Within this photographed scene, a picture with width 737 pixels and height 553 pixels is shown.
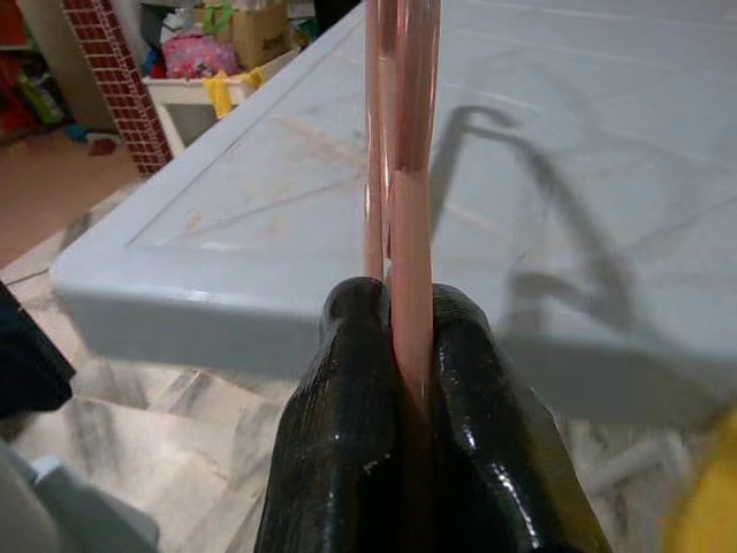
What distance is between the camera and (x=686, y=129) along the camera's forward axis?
0.244 metres

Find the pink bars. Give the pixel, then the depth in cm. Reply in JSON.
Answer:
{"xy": [403, 173], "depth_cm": 7.9}

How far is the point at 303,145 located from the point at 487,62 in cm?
19.1

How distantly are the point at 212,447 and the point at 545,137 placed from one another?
3.249ft

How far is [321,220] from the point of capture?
205 mm

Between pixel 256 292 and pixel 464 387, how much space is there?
12.3 cm

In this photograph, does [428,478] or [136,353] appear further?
[136,353]

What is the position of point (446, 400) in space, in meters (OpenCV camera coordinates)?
(0.010, 0.016, 0.061)

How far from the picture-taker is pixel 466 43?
42.7 centimetres

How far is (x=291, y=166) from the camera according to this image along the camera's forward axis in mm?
252

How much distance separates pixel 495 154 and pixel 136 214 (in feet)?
0.594

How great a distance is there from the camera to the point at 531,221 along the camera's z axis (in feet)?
0.621

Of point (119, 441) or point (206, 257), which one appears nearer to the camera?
point (206, 257)

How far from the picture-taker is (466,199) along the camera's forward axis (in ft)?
0.680

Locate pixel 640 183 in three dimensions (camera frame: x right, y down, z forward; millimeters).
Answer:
(120, -41, 205)

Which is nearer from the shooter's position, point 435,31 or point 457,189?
point 435,31

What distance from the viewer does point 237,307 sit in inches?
6.86

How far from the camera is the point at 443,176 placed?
0.738 feet
